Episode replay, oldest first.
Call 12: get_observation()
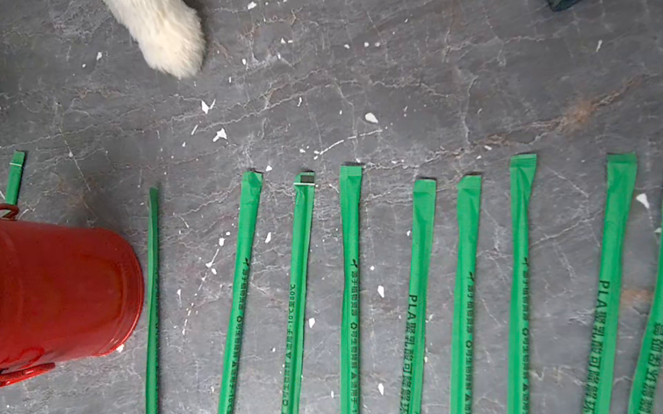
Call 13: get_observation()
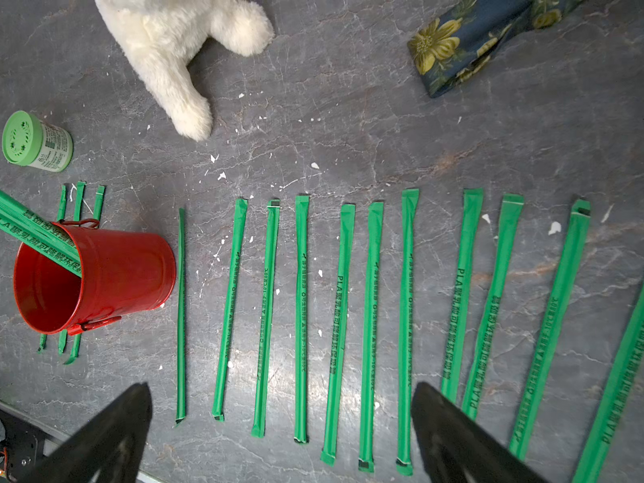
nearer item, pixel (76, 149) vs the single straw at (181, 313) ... the single straw at (181, 313)
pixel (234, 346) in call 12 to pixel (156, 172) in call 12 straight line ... 13.6cm
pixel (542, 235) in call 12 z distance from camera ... 26.8cm
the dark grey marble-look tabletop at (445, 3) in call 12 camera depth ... 30.2cm
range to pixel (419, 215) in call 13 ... 26.6cm
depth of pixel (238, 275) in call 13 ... 29.6cm
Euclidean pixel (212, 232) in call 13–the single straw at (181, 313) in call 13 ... 9.8cm
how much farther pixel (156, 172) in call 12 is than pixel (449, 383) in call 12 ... 8.0cm
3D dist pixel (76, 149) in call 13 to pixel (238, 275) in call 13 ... 31.7cm
